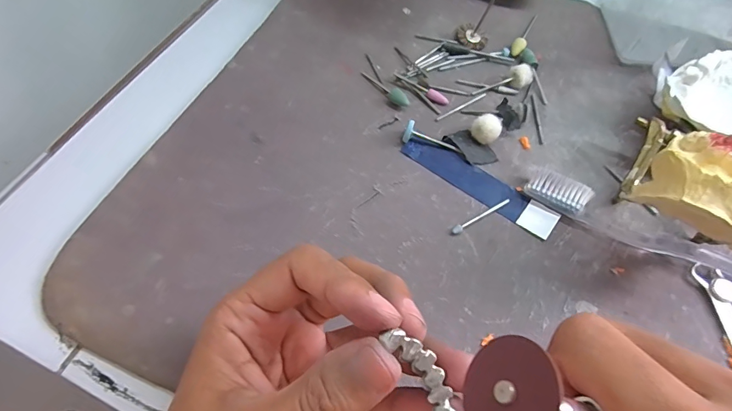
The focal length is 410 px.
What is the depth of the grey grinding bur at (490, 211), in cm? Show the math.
Edge pixels: (450, 233), (510, 199)
Physical span ≈ 4.1 cm
Span in the image = √((510 - 450)² + (233 - 199)²) = 69 px
Depth = focal length · physical span / span in the image = 410 · 4.1 / 69 = 24.4 cm
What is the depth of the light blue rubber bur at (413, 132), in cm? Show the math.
Edge pixels: (409, 120), (461, 153)
Physical span ≈ 4.0 cm
Span in the image = √((461 - 409)² + (153 - 120)²) = 62 px
Depth = focal length · physical span / span in the image = 410 · 4.0 / 62 = 26.5 cm
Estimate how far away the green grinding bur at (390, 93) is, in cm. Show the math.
Edge pixels: (364, 72), (402, 107)
Physical span ≈ 3.7 cm
Span in the image = √((402 - 364)² + (107 - 72)²) = 52 px
Depth = focal length · physical span / span in the image = 410 · 3.7 / 52 = 29.2 cm
